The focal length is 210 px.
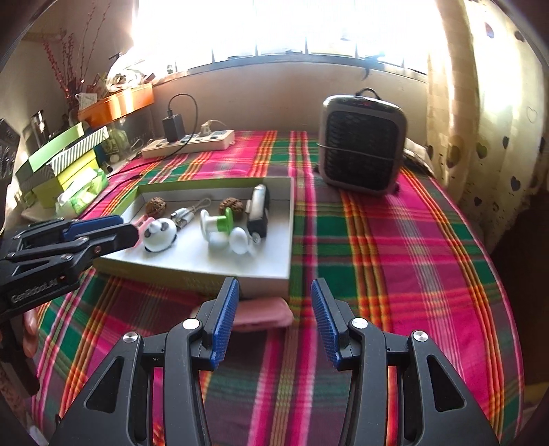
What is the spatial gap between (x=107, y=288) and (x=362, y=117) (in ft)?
1.19

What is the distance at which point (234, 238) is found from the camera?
202mm

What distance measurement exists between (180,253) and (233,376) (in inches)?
5.63

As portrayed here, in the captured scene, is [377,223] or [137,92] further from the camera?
[137,92]

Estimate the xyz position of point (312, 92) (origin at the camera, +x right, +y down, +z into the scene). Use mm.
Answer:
(109, -380, 487)

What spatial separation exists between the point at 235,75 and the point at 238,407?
2.282 feet

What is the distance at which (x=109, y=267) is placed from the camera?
18.1 centimetres

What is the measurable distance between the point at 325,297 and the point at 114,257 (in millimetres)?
259

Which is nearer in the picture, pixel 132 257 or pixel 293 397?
pixel 293 397

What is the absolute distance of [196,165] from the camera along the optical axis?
0.38 metres

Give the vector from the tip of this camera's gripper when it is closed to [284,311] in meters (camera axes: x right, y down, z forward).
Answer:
(0.007, 0.021, 0.012)

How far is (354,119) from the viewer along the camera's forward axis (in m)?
0.22

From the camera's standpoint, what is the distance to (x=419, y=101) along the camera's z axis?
413mm

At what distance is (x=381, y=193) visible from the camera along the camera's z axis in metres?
0.26

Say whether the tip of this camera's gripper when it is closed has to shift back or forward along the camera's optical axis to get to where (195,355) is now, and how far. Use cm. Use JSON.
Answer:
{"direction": "back", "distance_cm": 6.4}

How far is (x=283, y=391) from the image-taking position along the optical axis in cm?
11.8

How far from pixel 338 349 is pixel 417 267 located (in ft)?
0.57

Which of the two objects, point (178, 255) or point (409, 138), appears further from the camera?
point (409, 138)

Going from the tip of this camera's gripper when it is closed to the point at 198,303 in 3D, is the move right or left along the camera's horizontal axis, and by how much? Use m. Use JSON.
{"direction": "left", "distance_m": 0.068}

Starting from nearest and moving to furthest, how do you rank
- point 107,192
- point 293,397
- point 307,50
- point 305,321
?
point 293,397, point 305,321, point 107,192, point 307,50

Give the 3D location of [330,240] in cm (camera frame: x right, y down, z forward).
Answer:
(6.3, 1.1, 22.2)

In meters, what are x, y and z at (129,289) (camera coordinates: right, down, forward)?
(-0.155, 0.063, 0.184)

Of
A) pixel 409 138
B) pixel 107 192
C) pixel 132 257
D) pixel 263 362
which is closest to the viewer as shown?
pixel 263 362

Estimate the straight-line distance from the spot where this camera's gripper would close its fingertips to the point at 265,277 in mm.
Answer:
21

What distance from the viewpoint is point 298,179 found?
0.32m

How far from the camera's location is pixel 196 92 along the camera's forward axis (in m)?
0.53

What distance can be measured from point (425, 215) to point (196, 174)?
0.38 metres
